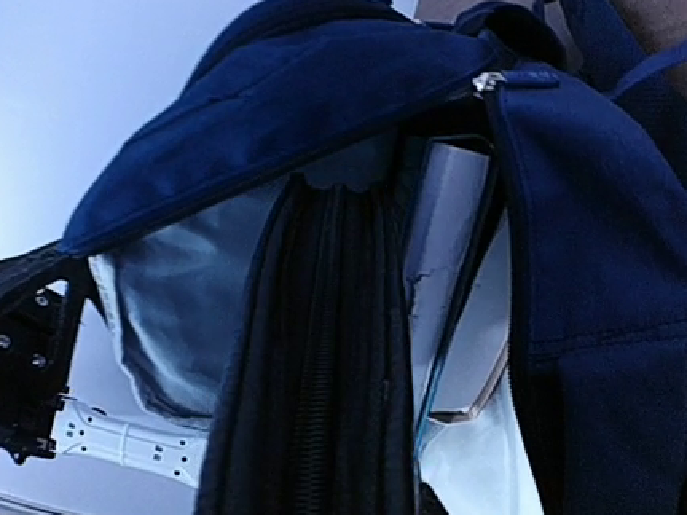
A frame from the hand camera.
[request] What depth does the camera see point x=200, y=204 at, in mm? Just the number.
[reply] 198
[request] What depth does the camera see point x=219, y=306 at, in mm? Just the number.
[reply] 234
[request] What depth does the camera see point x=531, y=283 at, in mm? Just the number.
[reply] 160
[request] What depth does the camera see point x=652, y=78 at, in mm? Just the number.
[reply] 276
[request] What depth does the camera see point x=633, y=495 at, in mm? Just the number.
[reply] 139
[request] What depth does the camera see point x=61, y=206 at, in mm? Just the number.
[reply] 674
